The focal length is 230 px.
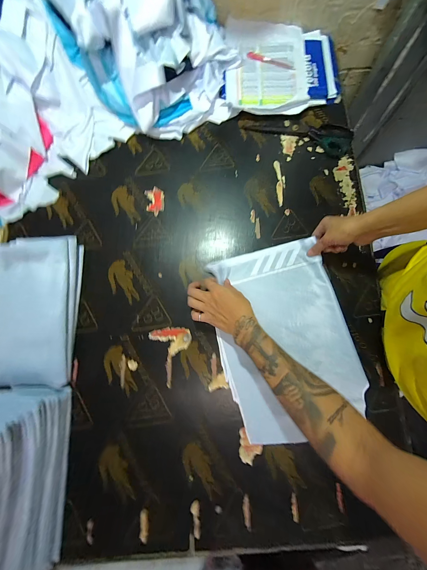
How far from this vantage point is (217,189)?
1.861ft

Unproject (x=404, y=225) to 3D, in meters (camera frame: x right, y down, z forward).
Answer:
(0.324, -0.100, 0.351)

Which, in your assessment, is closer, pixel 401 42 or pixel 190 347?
pixel 190 347

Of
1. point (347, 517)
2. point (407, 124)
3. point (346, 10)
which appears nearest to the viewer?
point (347, 517)

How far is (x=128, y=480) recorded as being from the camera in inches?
18.45

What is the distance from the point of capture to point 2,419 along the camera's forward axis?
37.8 cm

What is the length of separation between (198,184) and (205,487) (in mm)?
670

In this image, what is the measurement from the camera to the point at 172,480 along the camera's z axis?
1.519ft

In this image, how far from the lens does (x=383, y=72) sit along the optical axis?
64.5 cm

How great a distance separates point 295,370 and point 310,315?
18.6cm

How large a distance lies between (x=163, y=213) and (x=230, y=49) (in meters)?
0.479

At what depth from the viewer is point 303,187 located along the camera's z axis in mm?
551

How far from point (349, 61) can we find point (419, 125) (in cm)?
43.0

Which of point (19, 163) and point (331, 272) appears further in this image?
point (19, 163)

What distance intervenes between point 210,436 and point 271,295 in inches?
12.77

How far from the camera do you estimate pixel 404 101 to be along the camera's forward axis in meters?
0.735

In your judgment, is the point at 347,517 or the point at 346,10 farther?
the point at 346,10

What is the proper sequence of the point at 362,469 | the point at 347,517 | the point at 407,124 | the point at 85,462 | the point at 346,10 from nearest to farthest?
the point at 362,469
the point at 347,517
the point at 85,462
the point at 346,10
the point at 407,124

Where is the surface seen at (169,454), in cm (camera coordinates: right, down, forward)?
(-8.4, 34.0, 47.5)

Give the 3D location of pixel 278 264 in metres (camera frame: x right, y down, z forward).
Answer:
(0.157, -0.049, 0.524)

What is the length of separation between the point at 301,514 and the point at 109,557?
1.226ft

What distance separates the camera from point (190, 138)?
602mm

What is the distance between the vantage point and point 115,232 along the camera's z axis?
584mm
